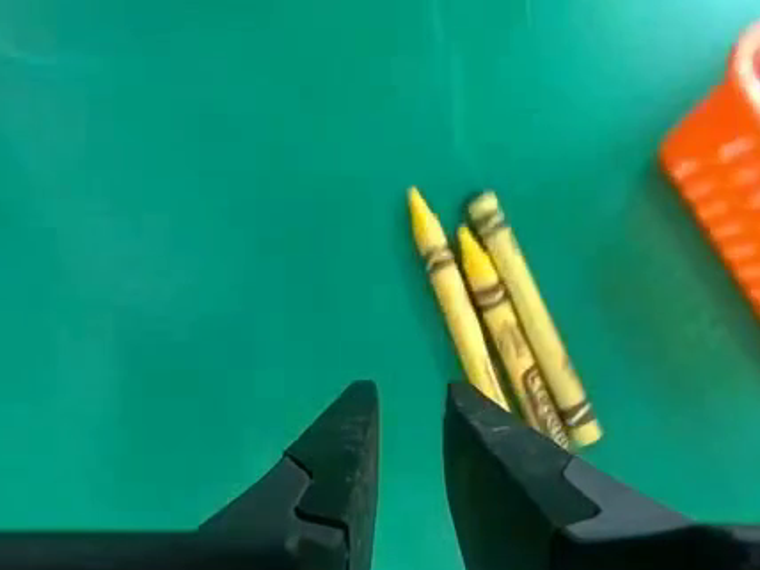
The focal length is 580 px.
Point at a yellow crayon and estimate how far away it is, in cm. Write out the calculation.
Position in the image: (485, 213)
Opposite edges: (478, 198), (591, 443)
Size in pixels = sqrt((591 - 478)^2 + (443 - 198)^2) = 270 px
Real size ≈ 7.6 cm
Distance = focal length * real size / size in pixels = 580 * 7.6 / 270 = 16.3 cm
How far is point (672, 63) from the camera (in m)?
0.18
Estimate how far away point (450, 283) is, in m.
0.16
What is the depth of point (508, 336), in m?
0.16
